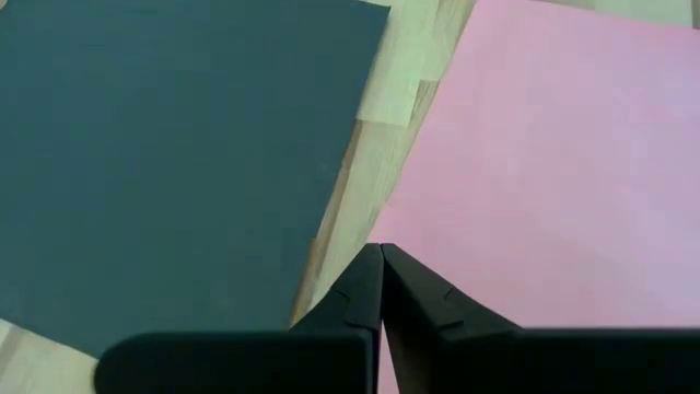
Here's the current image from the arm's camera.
**In the actual world, the surface at (660, 265) is how far from the surface at (648, 101)?
[A] 5.6 centimeters
[B] 3.8 centimeters
[C] 8.3 centimeters**
[C] 8.3 centimeters

**How far away does the surface at (474, 135) sit from the point where this was shot?
[A] 5.4 centimeters
[B] 18.1 centimeters
[C] 9.9 centimeters**
[B] 18.1 centimeters

**Give me the depth of the surface at (84, 140).
[A] 66.1 centimeters
[B] 21.7 centimeters
[C] 37.9 centimeters
[D] 115.4 centimeters**
[B] 21.7 centimeters

**Verify: the surface at (648, 101) has smaller depth from the camera than the surface at (69, 153).
[A] Yes
[B] No**
[A] Yes

**How far off is the surface at (221, 207) from whoever took this picture?
[A] 45.0 centimeters
[B] 29.0 centimeters
[C] 69.8 centimeters
[D] 18.7 centimeters**
[D] 18.7 centimeters

